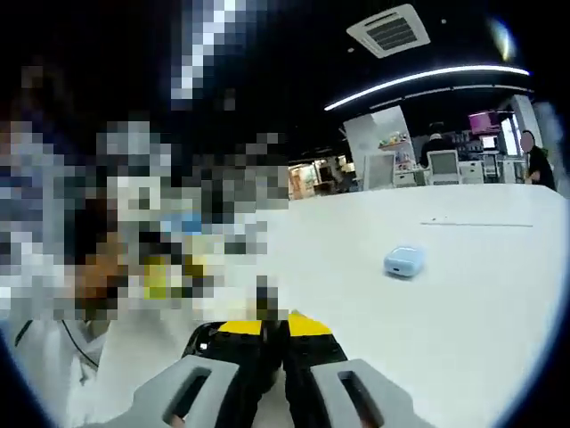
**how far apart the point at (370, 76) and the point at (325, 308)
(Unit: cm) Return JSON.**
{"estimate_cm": 389.1}

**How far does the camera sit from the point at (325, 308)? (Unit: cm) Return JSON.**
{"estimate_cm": 17.9}

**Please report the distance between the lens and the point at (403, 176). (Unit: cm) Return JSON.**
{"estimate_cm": 219.9}

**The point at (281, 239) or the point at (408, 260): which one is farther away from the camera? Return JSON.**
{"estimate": "point at (281, 239)"}

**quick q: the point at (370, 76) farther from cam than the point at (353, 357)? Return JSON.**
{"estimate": true}

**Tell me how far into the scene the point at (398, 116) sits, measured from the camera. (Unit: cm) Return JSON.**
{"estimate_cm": 273.9}

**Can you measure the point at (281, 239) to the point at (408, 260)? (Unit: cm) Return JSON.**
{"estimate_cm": 34.1}

